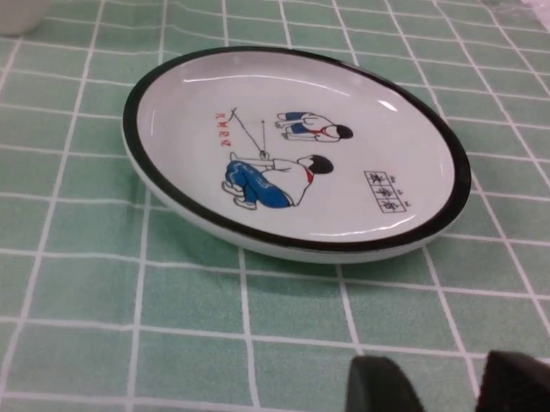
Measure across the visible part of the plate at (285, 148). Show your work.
Real span ≈ 18.7 cm
Edge pixels: (124, 112), (467, 198)
Span in the image = √((467 − 124)² + (198 − 112)²) = 354 px
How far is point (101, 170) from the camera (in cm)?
34.5
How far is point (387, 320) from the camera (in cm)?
29.4
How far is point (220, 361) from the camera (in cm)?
26.4
